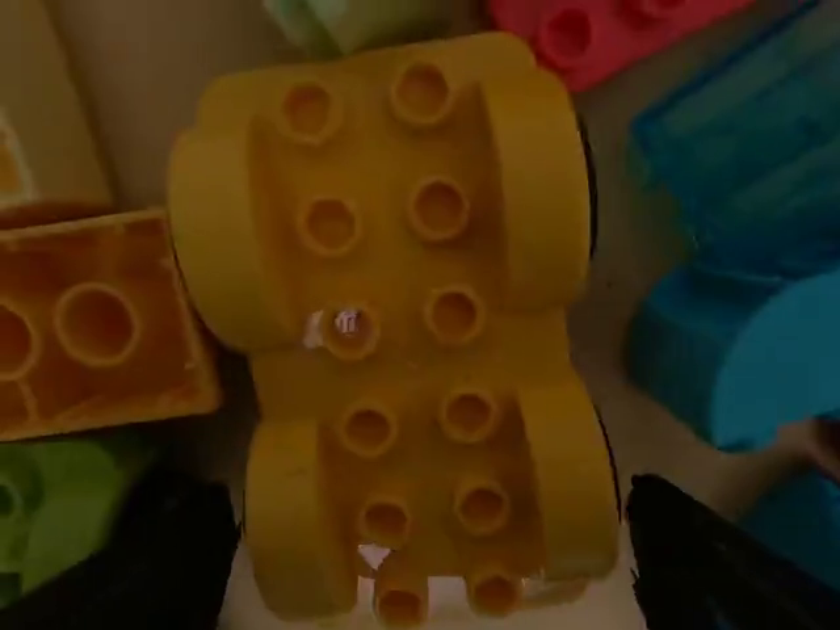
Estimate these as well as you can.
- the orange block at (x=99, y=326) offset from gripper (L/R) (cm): left 5
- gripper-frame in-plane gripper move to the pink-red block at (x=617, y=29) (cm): right 3, then up 8
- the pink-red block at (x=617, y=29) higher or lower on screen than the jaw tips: higher
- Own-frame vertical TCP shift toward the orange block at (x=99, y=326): up
